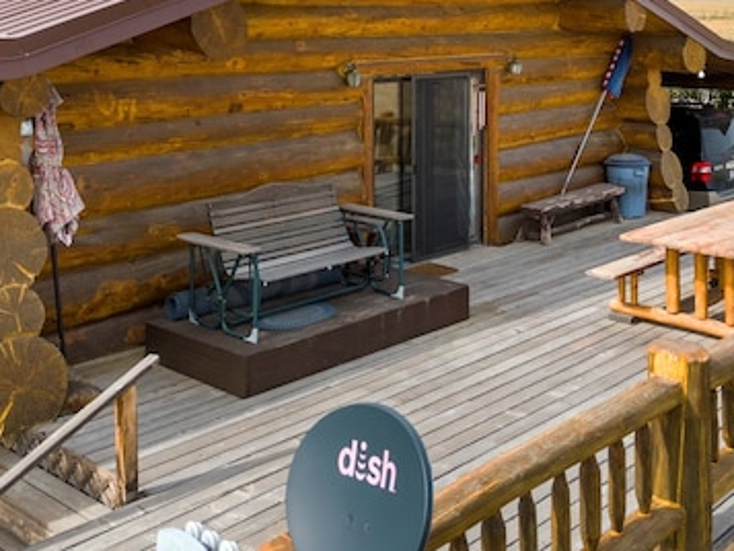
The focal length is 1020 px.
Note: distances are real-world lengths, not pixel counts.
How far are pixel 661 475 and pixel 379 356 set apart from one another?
3.09 m

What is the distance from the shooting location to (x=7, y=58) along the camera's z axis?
522 cm

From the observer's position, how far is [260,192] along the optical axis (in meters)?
7.67

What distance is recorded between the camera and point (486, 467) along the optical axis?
11.0ft

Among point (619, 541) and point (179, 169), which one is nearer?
point (619, 541)

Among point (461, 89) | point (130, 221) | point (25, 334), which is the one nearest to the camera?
point (25, 334)

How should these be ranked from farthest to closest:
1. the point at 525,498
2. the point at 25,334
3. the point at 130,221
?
the point at 130,221
the point at 25,334
the point at 525,498

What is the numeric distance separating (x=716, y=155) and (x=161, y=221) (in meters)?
7.43

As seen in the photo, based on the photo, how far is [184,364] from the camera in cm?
682

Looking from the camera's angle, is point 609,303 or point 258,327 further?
point 609,303

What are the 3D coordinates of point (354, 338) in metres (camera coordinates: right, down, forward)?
(-0.08, 0.42, 6.99)

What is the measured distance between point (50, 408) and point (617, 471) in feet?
11.8

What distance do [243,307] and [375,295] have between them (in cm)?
99

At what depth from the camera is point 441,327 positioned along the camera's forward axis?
7.65 metres

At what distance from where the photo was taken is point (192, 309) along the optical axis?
7.04 metres

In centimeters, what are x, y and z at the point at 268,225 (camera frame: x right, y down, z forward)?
(-72, -37, 752)

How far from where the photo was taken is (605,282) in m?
8.92

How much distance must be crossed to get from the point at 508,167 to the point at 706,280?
3.44m

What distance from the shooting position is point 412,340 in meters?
7.41

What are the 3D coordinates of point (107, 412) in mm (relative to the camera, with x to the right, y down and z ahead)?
(-1530, 805, 6209)

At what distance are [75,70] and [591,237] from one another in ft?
19.4

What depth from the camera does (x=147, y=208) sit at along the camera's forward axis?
284 inches
